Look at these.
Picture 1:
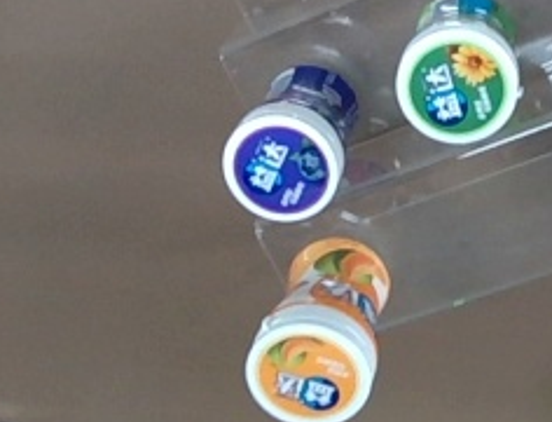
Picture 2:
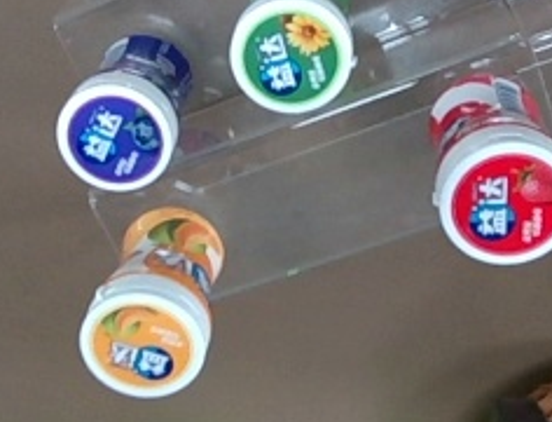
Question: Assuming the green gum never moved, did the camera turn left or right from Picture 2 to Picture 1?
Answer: left

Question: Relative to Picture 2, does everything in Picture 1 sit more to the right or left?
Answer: right

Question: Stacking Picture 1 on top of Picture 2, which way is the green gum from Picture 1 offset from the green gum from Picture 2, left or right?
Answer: right

